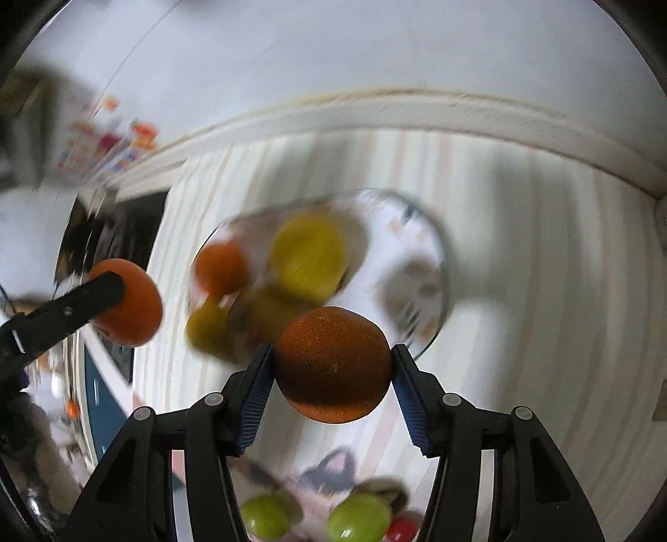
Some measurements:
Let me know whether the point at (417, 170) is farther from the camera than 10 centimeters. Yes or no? yes
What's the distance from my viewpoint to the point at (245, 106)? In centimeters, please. Close to 25.3 centimeters.
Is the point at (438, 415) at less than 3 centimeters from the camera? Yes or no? no
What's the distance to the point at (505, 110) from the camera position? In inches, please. That's 5.9 inches.
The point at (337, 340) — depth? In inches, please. 3.8 inches from the camera.
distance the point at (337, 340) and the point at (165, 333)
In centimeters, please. It's about 34.7 centimeters.
